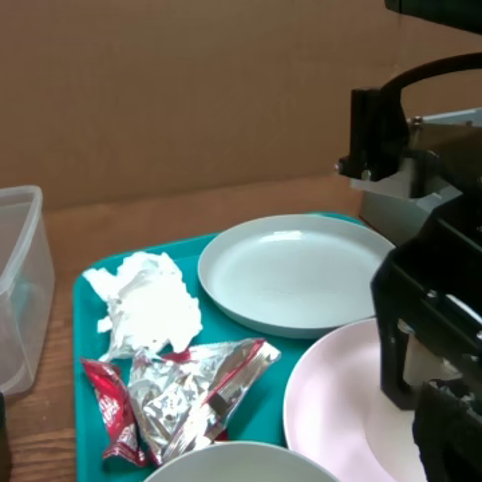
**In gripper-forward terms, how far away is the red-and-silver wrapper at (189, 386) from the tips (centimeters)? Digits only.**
13.6

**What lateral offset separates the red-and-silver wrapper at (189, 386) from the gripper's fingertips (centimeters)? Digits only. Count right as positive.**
-1.3

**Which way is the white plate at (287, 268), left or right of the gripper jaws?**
right

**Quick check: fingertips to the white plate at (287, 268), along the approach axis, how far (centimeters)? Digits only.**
30.2

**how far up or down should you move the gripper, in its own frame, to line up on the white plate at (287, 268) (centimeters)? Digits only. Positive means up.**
-13.8

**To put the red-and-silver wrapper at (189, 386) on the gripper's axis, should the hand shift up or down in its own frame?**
down

